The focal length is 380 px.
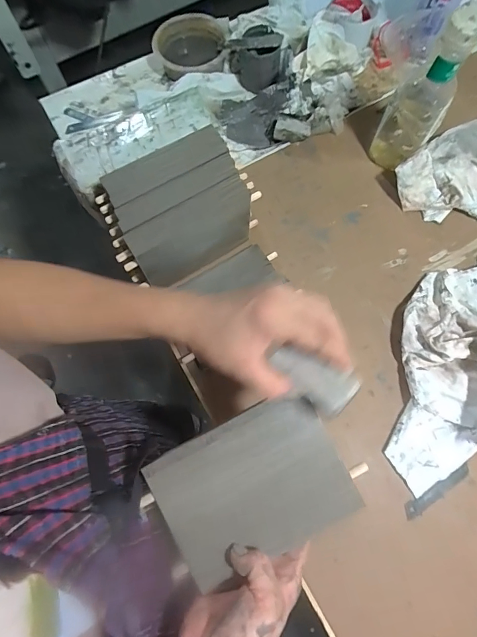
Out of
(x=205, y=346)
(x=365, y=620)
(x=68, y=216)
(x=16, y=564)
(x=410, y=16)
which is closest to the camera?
(x=16, y=564)

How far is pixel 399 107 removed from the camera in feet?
1.700

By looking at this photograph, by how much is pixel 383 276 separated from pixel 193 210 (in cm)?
28.1

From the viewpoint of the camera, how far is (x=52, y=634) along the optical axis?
19.4cm

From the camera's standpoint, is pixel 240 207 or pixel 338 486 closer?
pixel 338 486

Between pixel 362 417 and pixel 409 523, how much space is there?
12.8 centimetres

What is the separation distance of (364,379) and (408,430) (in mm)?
78

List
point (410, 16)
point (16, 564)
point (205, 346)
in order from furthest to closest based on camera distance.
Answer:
point (410, 16) → point (205, 346) → point (16, 564)

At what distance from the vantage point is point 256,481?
1.043 feet

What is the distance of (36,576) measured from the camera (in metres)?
0.201

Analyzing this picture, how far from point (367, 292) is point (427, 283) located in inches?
3.18

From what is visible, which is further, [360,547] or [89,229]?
[89,229]

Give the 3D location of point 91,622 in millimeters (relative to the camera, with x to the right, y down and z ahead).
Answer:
(-81, 167, 210)

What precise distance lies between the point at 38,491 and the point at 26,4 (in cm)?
130.0

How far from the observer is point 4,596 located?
18.9cm

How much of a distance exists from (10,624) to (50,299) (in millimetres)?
232

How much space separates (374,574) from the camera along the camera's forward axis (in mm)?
435

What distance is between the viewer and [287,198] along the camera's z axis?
56.9 cm

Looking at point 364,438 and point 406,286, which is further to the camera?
point 406,286

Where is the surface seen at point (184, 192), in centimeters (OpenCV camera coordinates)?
(-6.3, -14.7, 44.2)

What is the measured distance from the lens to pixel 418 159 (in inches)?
20.52

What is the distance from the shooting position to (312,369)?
304 mm

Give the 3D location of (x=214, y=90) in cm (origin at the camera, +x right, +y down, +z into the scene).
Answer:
(-3.9, -37.7, 63.0)
